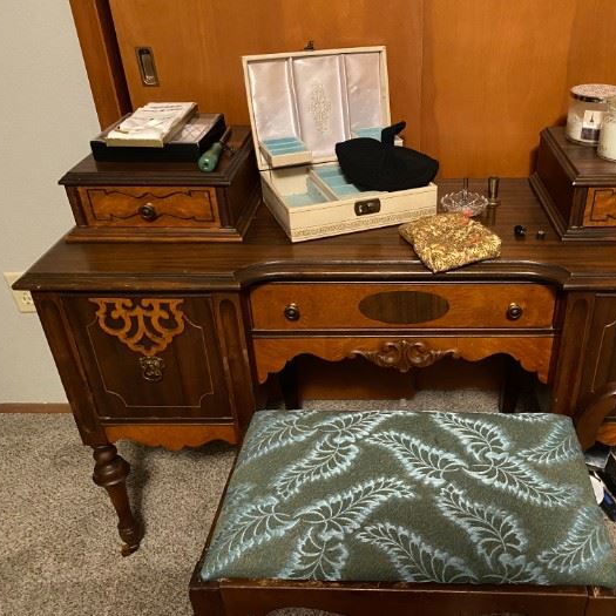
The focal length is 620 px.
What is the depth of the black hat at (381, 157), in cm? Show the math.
Endpoints: (346, 182), (427, 154)
True size ≈ 17.3 cm
Size in the image = √((427 − 346)² + (182 − 154)²) = 86 px
Distance from the camera = focal length × true size ÷ size in the image = 620 × 17.3 ÷ 86 = 124.7 cm
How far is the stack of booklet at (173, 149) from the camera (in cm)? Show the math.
Endpoints: (91, 139), (221, 138)
True size ≈ 25.9 cm
Size in the image = √((221 − 91)² + (139 − 138)²) = 130 px
Distance from the camera = focal length × true size ÷ size in the image = 620 × 25.9 ÷ 130 = 123.5 cm
